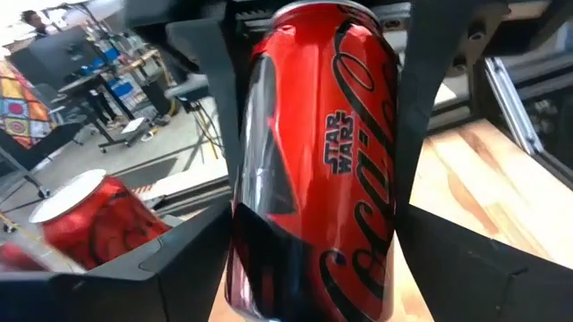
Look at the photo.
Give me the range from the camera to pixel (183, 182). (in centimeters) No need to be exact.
72 centimeters
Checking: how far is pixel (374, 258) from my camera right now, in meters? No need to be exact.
0.09 meters
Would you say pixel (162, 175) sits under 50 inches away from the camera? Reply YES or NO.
NO
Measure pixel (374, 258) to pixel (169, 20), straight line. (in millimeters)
120 millimeters
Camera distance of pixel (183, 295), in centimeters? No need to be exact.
7 centimeters
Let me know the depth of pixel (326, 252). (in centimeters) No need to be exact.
8 centimeters
